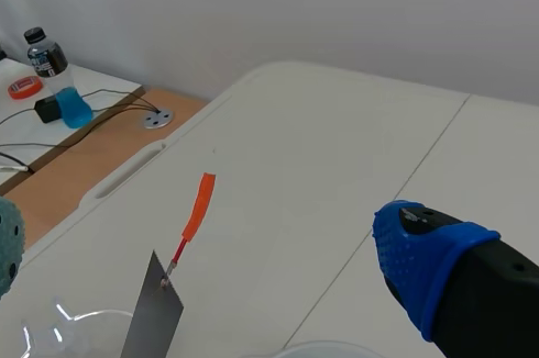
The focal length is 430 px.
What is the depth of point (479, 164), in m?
0.397
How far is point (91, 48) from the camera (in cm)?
114.8
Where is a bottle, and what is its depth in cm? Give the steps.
Pixel: (47, 58)
Edges: (32, 28), (81, 126)
Size in pixels = √((81 - 32)² + (126 - 28)²) = 110 px
Physical size ≈ 22.5 cm
Distance from the camera = focal length · physical size / size in pixels = 430 · 22.5 / 110 = 88.0 cm
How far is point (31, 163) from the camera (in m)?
0.926
